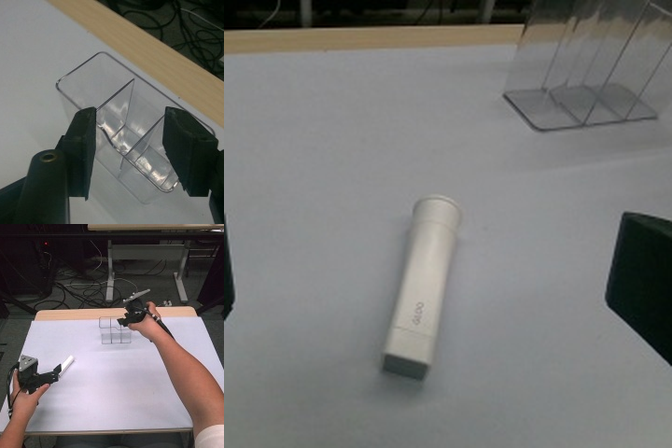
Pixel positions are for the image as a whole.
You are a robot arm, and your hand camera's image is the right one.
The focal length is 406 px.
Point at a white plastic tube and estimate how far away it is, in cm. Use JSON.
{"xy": [422, 281], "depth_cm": 17.7}
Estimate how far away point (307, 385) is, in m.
0.161
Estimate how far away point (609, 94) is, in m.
0.303
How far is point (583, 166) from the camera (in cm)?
28.3
